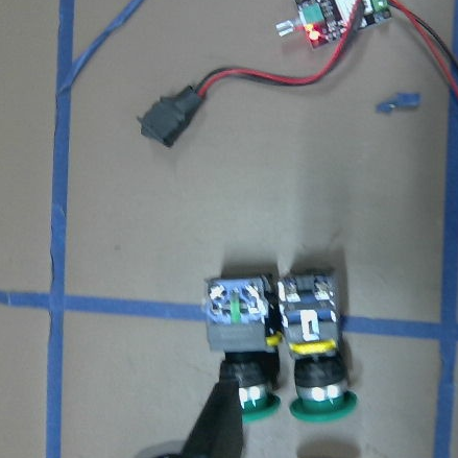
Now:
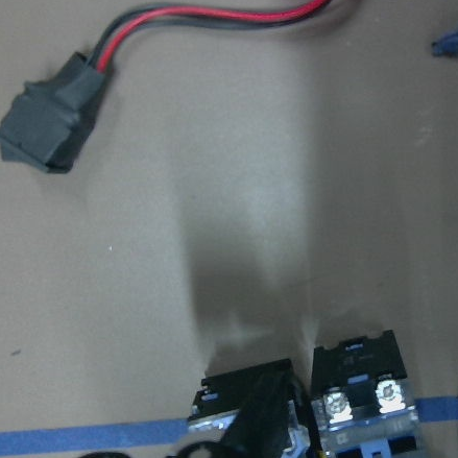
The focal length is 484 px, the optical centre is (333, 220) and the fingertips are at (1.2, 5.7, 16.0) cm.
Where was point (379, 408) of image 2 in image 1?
[315, 294]
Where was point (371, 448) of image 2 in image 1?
[307, 317]
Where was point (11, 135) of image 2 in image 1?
[148, 121]
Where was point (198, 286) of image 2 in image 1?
[228, 223]
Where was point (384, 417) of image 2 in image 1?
[317, 299]
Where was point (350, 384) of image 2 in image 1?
[301, 279]
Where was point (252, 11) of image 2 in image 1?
[282, 77]
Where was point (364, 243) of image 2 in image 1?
[326, 213]
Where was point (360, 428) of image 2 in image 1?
[303, 304]
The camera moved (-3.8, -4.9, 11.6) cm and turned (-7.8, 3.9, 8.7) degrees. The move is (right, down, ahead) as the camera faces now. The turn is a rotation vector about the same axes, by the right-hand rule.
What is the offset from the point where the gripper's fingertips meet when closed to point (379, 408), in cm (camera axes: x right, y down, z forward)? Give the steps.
Same point in image 1: (315, 294)
Lens distortion: small
With the camera's turn undone = (315, 294) rotated by (7.8, -3.9, -8.7) degrees = (289, 232)
Disparity in y = 232 - 408 = -176 px
Pixels from centre = 232 - 220 = 12 px
Depth = (focal length * move down - pixels from centre * move ahead) / disparity = (484 * (-4.9) - 12 * 11.6) / (-176) = (-2371.6 - 139.2) / (-176) = -2510.8 / (-176) = 14.3 cm
Right of the camera = (x - centre x) * depth / focal length = (379 - 333) * 14.3 / 484 = 1.4 cm
Down from the camera = (y - centre y) * depth / focal length = (408 - 220) * 14.3 / 484 = 5.6 cm
From the fingertips = (right, down, depth) - fingertips = (1.4, 5.6, 14.3) - (1.2, 5.7, 16.0) = (0.2, -0.1, -1.7) cm
Between the fingers? yes
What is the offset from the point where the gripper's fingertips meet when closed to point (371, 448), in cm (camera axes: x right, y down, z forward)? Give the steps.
Same point in image 1: (307, 317)
Lens distortion: small
With the camera's turn undone = (307, 317) rotated by (7.8, -3.9, -8.7) degrees = (285, 256)
Disparity in y = 256 - 448 = -192 px
Pixels from centre = 256 - 220 = 36 px
Depth = (focal length * move down - pixels from centre * move ahead) / disparity = (484 * (-4.9) - 36 * 11.6) / (-192) = (-2371.6 - 417.6) / (-192) = -2789.2 / (-192) = 14.5 cm
Right of the camera = (x - centre x) * depth / focal length = (371 - 333) * 14.5 / 484 = 1.1 cm
Down from the camera = (y - centre y) * depth / focal length = (448 - 220) * 14.5 / 484 = 6.8 cm
From the fingertips = (right, down, depth) - fingertips = (1.1, 6.8, 14.5) - (1.2, 5.7, 16.0) = (-0.1, 1.1, -1.5) cm
Between the fingers? yes
